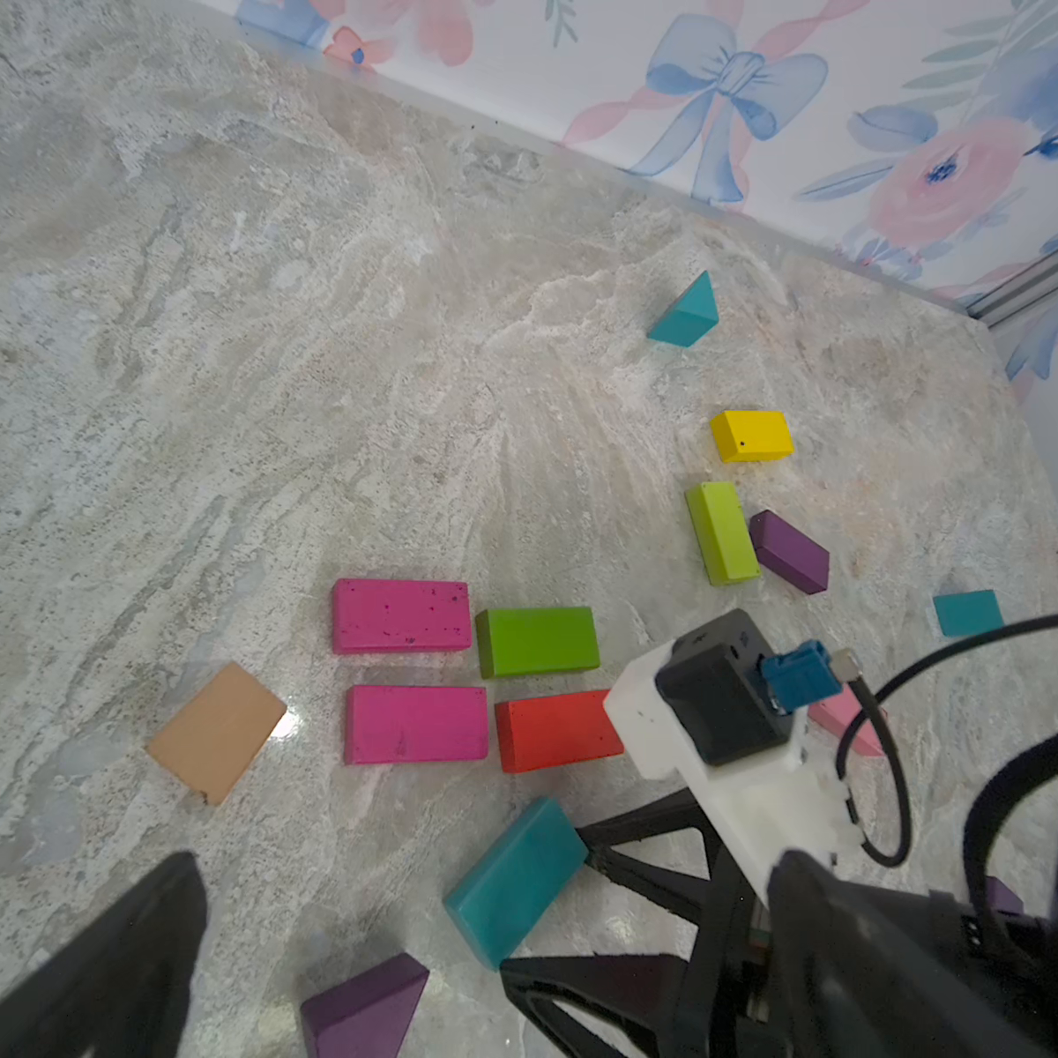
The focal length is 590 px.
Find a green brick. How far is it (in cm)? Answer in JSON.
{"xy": [530, 641], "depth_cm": 28.2}
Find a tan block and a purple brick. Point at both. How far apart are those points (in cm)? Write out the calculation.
Tan block: at (206, 747), depth: about 19.8 cm
Purple brick: at (788, 553), depth: about 38.8 cm
Gap across the image: about 29.5 cm
Depth gap = 38.8 - 19.8 = 19.0 cm
Distance = sqrt(gap across the image^2 + depth gap^2) = sqrt(29.5^2 + 19.0^2) = 35.1 cm
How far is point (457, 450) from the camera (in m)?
0.315
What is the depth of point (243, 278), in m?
0.291
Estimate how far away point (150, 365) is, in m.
0.259
